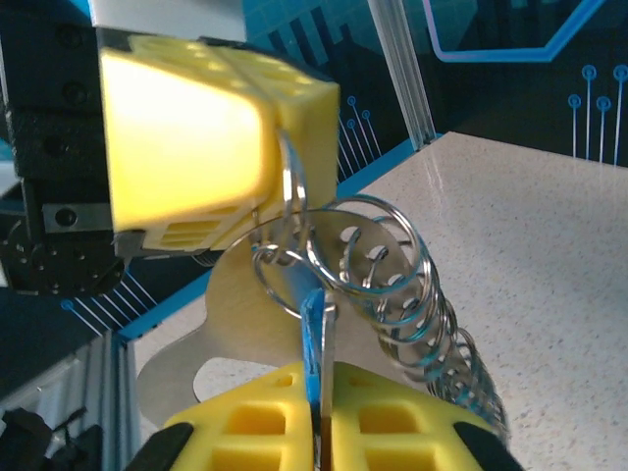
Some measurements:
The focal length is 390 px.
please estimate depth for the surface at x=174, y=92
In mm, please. I'd say 64 mm.
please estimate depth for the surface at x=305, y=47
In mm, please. I'd say 665 mm.
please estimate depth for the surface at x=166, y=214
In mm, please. I'd say 69 mm.
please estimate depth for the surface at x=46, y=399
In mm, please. I'd say 613 mm.
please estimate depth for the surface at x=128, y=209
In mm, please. I'd say 71 mm.
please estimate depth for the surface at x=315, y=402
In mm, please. I'd say 70 mm.
